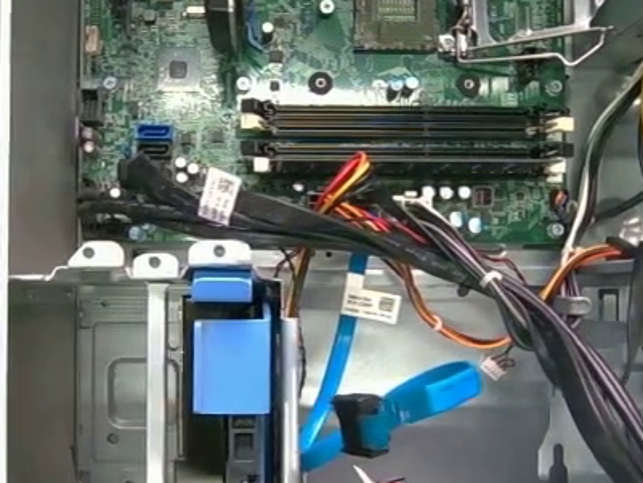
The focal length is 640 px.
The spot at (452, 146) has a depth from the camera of 32.3 centimetres.
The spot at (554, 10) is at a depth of 33.9 centimetres.
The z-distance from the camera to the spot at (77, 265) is 16.8 centimetres.
